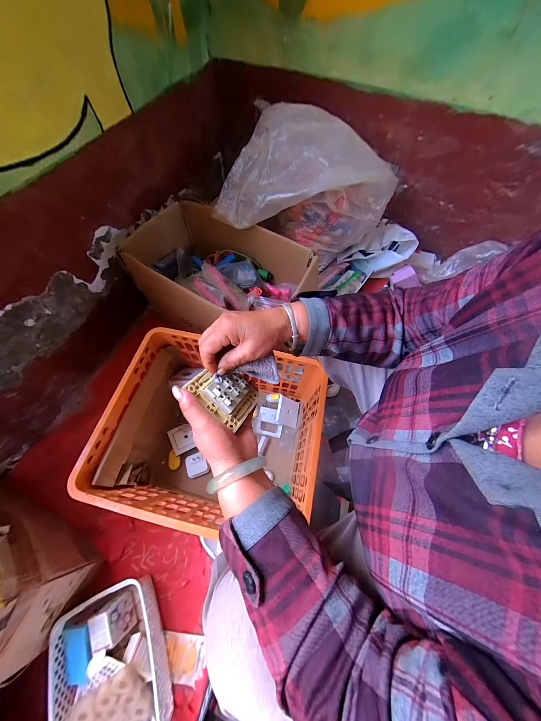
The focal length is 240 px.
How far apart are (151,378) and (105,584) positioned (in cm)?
52.6

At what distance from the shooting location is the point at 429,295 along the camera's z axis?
29.1 centimetres

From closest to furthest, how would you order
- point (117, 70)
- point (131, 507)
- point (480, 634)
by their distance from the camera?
point (480, 634) → point (131, 507) → point (117, 70)

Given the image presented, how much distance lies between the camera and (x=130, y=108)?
2.299ft

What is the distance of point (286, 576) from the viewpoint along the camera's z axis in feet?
0.71

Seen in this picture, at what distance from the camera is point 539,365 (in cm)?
14.2

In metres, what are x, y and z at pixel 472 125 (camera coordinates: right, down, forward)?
(0.632, -0.733, 0.736)

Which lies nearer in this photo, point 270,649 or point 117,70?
point 270,649

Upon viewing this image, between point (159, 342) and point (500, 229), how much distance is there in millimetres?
1338

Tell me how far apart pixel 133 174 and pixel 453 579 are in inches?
47.93

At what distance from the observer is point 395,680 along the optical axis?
0.16m

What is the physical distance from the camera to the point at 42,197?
1.794 feet

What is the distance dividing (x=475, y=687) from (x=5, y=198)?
92.4 centimetres

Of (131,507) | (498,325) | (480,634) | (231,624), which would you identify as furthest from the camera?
(131,507)

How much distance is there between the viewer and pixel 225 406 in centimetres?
29.8

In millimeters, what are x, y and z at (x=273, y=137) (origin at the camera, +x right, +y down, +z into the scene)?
(8, -638, 674)

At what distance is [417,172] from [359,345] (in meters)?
0.97

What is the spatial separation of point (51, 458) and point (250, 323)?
0.85m

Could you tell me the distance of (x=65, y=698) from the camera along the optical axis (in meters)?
0.48

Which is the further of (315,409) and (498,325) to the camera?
(315,409)

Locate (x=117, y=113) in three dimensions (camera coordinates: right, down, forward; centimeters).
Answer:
(-45.0, -72.7, 69.2)

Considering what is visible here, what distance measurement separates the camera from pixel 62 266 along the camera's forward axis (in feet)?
2.11
